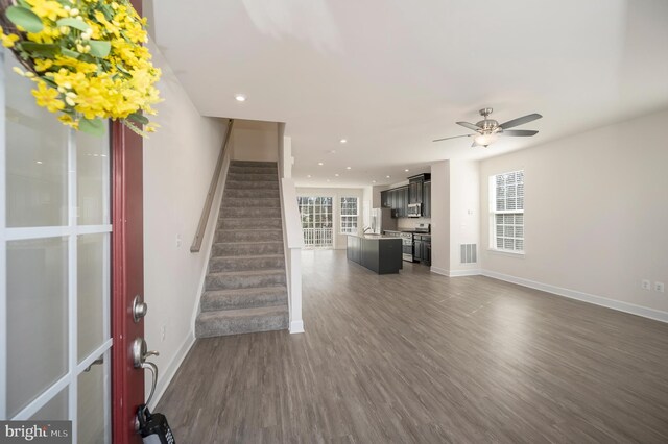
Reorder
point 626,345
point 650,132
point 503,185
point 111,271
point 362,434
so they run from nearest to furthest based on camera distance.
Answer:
point 111,271, point 362,434, point 626,345, point 650,132, point 503,185

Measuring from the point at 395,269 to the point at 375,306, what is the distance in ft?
8.49

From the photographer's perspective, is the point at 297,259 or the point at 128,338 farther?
the point at 297,259

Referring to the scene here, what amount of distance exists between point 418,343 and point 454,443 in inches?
48.5

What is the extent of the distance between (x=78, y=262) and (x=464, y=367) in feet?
8.96

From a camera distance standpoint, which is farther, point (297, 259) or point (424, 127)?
point (424, 127)

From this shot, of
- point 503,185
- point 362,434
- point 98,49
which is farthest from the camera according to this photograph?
point 503,185

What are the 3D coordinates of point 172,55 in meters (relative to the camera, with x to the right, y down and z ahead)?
(-1.27, -1.31, 2.02)

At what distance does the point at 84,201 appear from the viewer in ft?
2.60

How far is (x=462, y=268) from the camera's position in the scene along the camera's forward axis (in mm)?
5992

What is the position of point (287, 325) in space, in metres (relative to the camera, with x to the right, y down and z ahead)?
(-0.55, 1.23, 3.05)

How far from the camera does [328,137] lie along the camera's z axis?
4207mm

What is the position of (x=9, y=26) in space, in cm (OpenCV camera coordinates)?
(-66, -40, 52)

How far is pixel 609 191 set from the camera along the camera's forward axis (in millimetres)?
3764

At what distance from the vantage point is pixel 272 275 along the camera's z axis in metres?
3.43

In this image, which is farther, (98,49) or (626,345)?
(626,345)

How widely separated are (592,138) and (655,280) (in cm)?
215

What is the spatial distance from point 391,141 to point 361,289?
2.76m

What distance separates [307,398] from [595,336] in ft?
10.8

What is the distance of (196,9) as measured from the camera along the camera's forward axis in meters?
1.58

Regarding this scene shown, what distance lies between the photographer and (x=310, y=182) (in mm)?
9820

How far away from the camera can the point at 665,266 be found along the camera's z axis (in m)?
3.23

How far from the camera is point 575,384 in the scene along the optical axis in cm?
205
